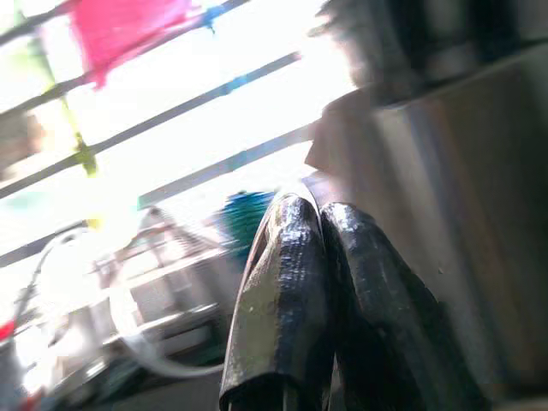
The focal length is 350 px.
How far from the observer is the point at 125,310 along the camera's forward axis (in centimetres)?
51.1

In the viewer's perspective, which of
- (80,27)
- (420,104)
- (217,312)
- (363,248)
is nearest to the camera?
(363,248)

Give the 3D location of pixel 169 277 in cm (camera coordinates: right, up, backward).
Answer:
(-15.9, -11.7, -50.9)

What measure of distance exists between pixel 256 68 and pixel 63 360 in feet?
1.901

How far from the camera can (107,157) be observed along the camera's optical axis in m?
0.640

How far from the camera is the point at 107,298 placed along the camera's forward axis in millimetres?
523

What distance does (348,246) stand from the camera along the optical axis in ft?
0.224

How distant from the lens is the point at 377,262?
0.063 m

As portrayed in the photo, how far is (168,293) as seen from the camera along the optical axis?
1.688 ft

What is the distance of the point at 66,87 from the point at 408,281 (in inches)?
29.37

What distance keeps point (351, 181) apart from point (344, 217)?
10.85 inches

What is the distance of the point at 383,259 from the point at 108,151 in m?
0.674

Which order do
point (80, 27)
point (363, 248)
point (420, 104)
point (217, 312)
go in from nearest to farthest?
1. point (363, 248)
2. point (420, 104)
3. point (217, 312)
4. point (80, 27)

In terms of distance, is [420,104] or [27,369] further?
[27,369]

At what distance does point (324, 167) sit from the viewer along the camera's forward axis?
0.378 metres

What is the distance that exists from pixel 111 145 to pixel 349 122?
0.484 m

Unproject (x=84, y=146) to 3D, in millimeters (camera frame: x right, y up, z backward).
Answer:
(-364, 102, -646)

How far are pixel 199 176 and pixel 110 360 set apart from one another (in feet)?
1.075

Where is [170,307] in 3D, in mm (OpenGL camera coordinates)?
(-158, -163, -513)

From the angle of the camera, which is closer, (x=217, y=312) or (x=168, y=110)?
(x=217, y=312)

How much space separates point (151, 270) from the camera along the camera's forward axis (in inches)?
20.43

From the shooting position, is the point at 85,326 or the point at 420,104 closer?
the point at 420,104

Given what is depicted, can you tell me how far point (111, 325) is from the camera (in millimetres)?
518
